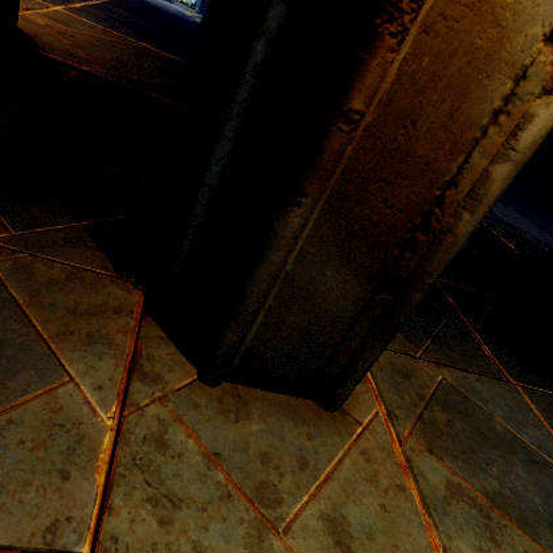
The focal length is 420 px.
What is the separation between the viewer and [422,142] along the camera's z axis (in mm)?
1193

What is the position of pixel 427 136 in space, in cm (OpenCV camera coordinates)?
(42, -39, 119)

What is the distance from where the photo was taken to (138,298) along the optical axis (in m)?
1.79

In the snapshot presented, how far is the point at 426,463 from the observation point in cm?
178

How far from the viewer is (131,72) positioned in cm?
458

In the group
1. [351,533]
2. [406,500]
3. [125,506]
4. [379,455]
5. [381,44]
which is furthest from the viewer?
[379,455]

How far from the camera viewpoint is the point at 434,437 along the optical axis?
1.93m

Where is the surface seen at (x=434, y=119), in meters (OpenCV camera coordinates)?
(0.43, -0.43, 1.16)

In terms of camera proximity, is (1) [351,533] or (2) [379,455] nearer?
(1) [351,533]

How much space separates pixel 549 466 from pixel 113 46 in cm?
603

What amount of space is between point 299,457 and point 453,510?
61 cm

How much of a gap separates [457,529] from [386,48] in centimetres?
158

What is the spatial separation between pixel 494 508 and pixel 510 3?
5.68 feet

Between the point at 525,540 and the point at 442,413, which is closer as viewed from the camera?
the point at 525,540

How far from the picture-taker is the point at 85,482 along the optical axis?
45.0 inches

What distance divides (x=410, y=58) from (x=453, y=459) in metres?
1.58

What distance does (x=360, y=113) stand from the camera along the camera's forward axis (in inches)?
42.7

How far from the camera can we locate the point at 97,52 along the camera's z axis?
467 centimetres

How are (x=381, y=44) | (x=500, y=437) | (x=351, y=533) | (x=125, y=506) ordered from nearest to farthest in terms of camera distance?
(x=381, y=44)
(x=125, y=506)
(x=351, y=533)
(x=500, y=437)

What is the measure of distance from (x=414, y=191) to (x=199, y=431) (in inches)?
40.8

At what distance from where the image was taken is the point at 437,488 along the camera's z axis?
1.69 m

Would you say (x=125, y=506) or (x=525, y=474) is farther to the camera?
(x=525, y=474)

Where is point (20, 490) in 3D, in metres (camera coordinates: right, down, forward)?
(-0.64, 0.53, 1.06)
